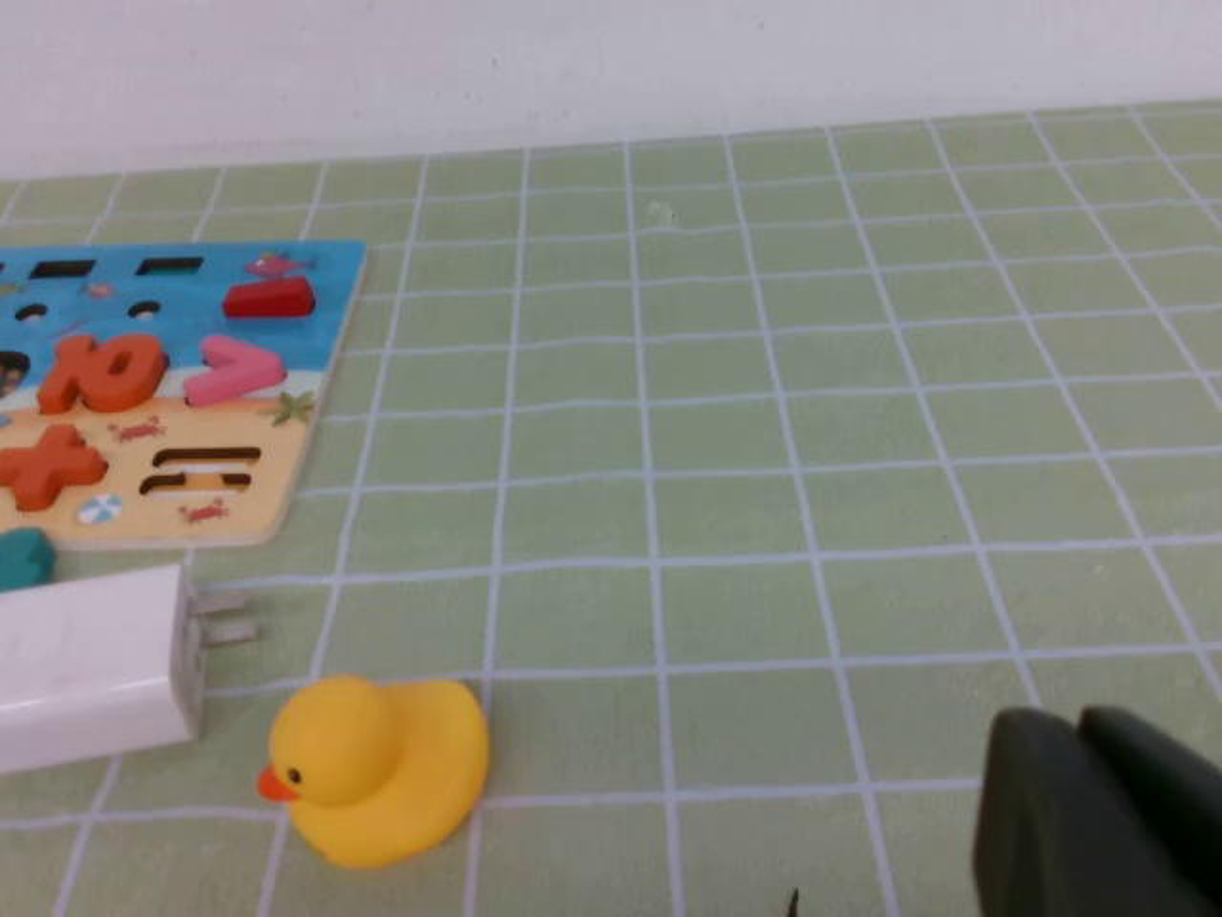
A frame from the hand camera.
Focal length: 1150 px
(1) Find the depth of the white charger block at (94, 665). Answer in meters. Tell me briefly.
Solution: The distance between the lens and the white charger block at (94, 665) is 0.266 m.
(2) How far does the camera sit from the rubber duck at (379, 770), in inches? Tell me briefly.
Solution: Relative to the camera, the rubber duck at (379, 770) sits at a depth of 9.6 in.
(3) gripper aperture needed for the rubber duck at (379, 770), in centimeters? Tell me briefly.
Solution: Measured across, the rubber duck at (379, 770) comes to 4.6 cm.
